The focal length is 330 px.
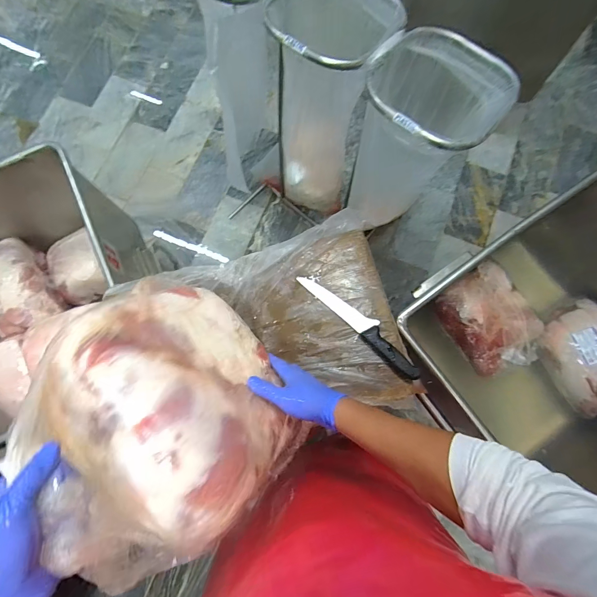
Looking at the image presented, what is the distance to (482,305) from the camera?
1034 mm

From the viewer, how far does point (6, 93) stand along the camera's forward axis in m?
1.51

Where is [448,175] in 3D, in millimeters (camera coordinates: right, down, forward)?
(676, -552, 1502)

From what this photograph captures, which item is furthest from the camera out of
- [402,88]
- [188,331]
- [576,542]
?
[402,88]

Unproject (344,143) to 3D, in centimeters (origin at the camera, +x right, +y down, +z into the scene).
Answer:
(15.1, -50.8, 109.0)

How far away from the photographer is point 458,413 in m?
0.76

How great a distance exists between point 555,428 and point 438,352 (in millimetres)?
407

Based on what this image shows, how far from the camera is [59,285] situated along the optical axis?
1.12 m

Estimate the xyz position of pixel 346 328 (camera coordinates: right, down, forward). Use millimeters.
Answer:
(98, 62, 683)

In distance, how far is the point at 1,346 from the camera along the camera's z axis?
36.95 inches

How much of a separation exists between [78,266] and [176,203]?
52.7 cm

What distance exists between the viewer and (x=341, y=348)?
2.223ft

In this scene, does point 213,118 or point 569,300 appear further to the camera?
point 213,118

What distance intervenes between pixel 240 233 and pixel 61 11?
1374 millimetres

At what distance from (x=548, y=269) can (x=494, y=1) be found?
0.89 m

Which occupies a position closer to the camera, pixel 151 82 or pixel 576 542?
pixel 576 542

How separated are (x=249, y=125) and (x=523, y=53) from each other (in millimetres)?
1043

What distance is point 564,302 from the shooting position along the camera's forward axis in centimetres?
105.0

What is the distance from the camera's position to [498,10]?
1.09 m

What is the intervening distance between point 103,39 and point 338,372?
1939 mm

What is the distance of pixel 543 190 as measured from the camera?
59.19 inches

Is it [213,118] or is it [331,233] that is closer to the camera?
[331,233]

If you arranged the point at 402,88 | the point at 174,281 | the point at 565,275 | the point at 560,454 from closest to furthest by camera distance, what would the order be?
the point at 174,281 → the point at 402,88 → the point at 560,454 → the point at 565,275
